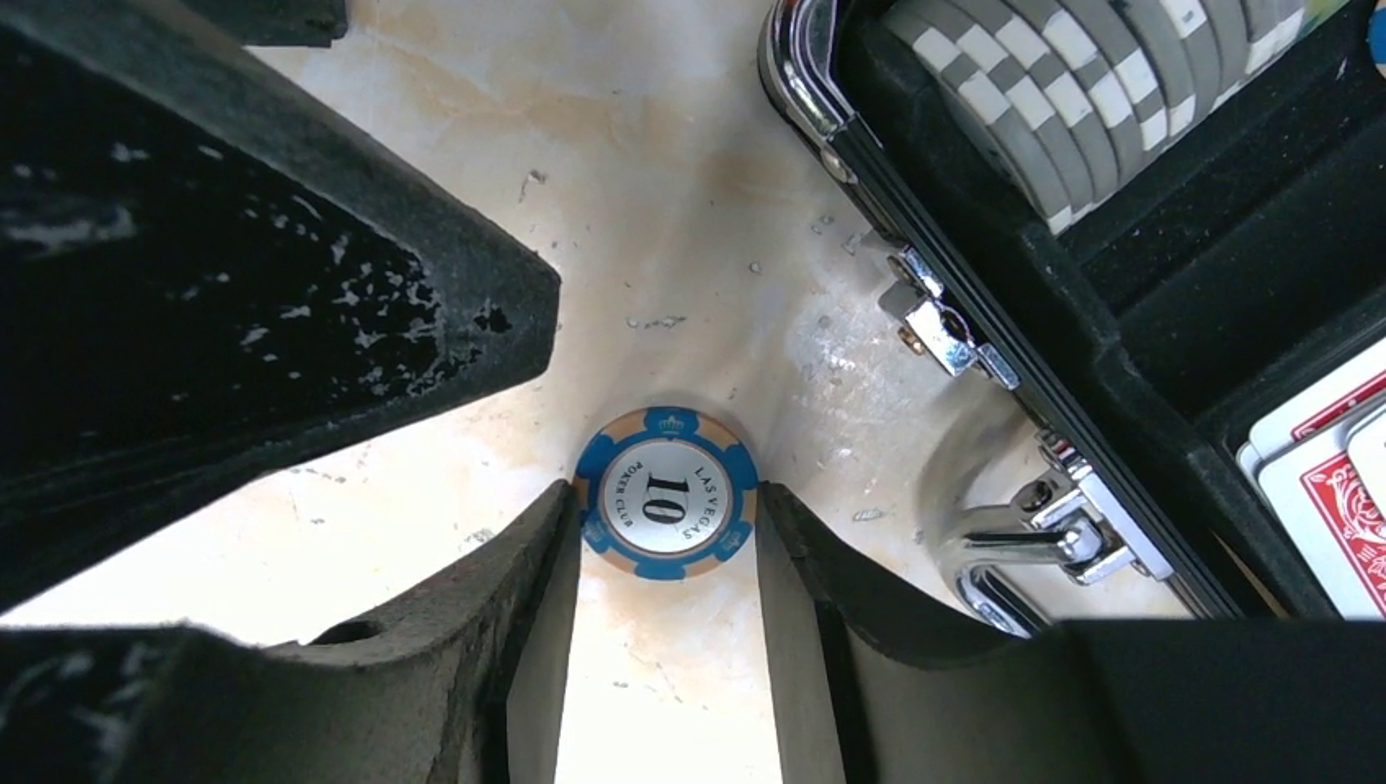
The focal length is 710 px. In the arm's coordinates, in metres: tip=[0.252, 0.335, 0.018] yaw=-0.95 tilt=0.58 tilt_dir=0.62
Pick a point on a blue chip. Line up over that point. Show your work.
Blue chip: pixel (666, 481)
Going straight down, the gripper lands at: (674, 493)
Offset right in the image ≈ -0.002 m
Offset up in the image ≈ 0.003 m
Image right, in the arm's axes = (cos(yaw), sin(yaw)) = (cos(-0.95), sin(-0.95)) = (0.582, -0.813)
Image up, in the arm's axes = (-sin(yaw), cos(yaw)) = (0.813, 0.582)
Move = offset right × image right + offset up × image up = -0.002 × (0.582, -0.813) + 0.003 × (0.813, 0.582) = (0.001, 0.003) m
Target = tip + move = (0.252, 0.335) + (0.001, 0.003) = (0.253, 0.338) m
Distance to move = √(0.001² + 0.003²) = 0.003 m
Lined up already (within 0.02 m)? 0.003 < 0.02, so yes
